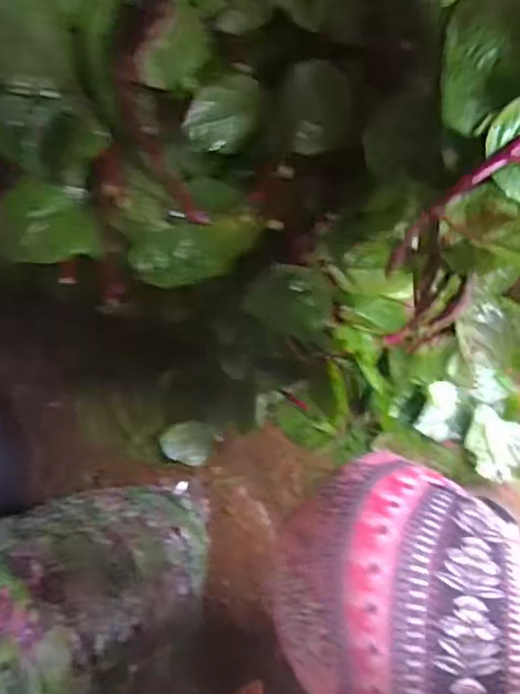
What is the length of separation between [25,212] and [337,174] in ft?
0.814

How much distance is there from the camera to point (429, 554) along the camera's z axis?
0.311 metres

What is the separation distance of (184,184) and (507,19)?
259mm

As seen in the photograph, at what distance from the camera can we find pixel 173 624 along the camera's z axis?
2.066ft

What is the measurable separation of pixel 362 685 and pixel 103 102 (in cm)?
44.1

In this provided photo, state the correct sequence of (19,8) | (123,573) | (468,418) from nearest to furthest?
(19,8)
(123,573)
(468,418)

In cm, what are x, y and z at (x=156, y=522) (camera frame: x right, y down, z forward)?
(-11.0, 19.5, 70.3)

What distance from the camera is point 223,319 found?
65.9cm

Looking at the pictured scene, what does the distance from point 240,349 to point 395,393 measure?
0.190m

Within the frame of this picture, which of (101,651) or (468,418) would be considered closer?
(101,651)

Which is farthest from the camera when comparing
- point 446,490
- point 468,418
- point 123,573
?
point 468,418

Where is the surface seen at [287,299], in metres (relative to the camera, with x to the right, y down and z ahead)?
(0.028, -0.038, 0.571)

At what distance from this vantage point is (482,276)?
0.439 meters

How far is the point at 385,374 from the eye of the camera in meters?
0.736

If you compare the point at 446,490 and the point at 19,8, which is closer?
the point at 446,490

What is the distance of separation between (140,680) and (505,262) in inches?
18.20

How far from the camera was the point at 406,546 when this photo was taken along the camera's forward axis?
1.014 feet

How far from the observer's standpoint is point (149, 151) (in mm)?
543

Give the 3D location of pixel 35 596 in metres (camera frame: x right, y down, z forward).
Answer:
(-0.165, 0.188, 0.484)

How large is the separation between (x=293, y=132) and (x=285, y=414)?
0.342 m

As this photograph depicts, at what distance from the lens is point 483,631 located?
0.999 feet

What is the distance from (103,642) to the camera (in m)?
0.501
